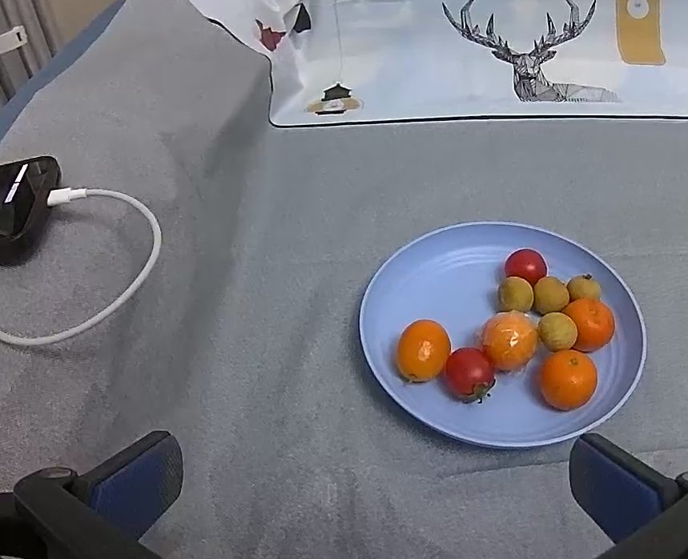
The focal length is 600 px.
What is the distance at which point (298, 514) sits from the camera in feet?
1.069

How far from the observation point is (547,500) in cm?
31.4

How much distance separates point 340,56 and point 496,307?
430mm

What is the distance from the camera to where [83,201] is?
0.323 m

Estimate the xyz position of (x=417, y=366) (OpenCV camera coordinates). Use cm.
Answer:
(4.6, 5.5, 37.0)

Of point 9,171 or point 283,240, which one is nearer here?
point 9,171

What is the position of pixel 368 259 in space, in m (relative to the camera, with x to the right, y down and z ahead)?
(0.019, -0.016, 0.473)

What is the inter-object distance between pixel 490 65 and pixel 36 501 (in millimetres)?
691

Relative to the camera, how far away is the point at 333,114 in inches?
24.95

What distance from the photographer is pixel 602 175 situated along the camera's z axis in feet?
1.703

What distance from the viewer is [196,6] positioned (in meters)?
0.518

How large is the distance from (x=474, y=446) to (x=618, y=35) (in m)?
0.568

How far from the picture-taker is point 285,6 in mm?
631

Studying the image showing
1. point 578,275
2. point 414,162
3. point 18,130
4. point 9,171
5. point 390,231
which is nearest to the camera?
point 9,171

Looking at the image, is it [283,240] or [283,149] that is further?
[283,149]

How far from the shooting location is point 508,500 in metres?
0.318

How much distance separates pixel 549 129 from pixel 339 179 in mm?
226

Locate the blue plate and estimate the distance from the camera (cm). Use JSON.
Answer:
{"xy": [398, 288], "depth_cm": 42.9}
